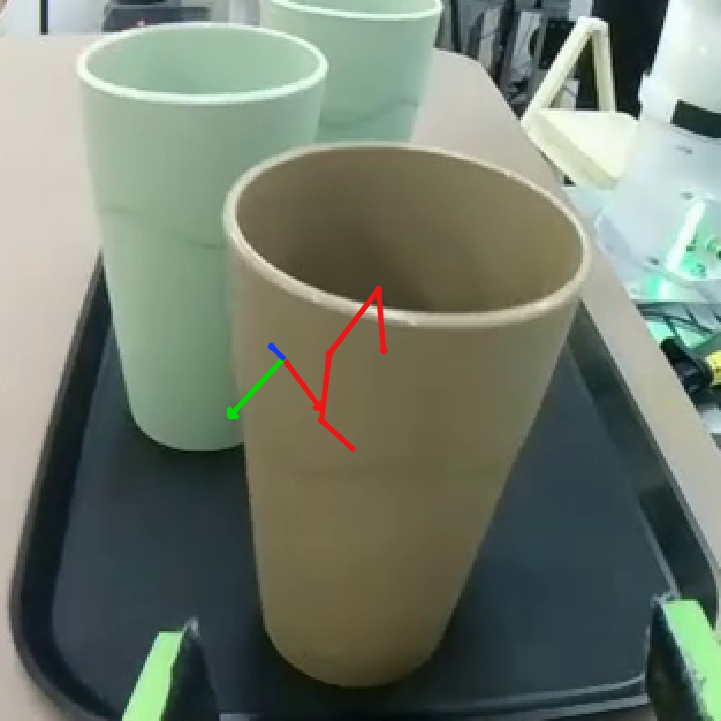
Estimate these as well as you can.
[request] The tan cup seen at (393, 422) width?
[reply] ~73 mm
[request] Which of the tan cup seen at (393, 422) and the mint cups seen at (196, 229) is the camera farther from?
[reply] the mint cups
